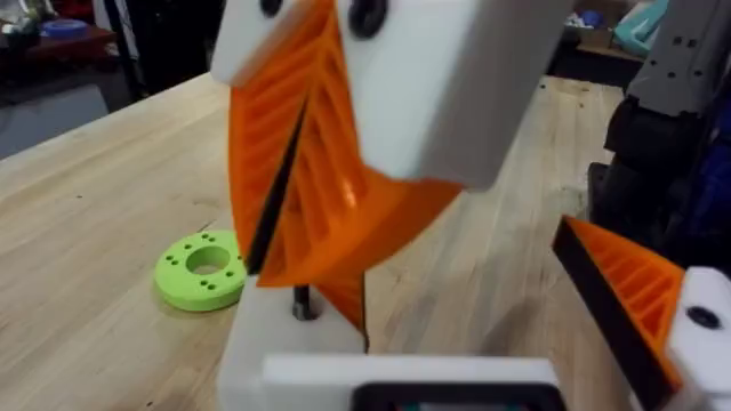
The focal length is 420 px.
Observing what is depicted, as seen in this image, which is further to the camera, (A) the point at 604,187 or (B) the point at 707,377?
(A) the point at 604,187

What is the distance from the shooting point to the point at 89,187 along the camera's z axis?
48.9cm

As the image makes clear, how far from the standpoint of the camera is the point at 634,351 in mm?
171

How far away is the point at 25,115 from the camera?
128.0cm

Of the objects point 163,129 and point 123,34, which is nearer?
point 163,129

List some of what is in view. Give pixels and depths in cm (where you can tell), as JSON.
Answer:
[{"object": "white holder", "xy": [286, 371]}, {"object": "small dark screw", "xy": [304, 303], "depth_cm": 12.8}]

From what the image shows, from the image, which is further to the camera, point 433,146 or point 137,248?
point 137,248

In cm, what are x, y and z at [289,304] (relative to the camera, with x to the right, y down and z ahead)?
(-2.3, 3.0, 13.0)

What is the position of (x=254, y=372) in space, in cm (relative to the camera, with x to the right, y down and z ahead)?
(-2.9, 4.4, 11.1)

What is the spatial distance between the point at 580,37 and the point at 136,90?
2.310 m

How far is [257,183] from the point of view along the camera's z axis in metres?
0.146

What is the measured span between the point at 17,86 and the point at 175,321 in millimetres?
1350

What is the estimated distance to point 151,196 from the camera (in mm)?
480

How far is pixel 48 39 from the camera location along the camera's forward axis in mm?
1281

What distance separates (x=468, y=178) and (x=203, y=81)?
0.795 m

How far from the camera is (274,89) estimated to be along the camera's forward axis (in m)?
0.136

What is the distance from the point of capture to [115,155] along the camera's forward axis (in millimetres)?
550

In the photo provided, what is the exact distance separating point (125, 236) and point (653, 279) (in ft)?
1.444
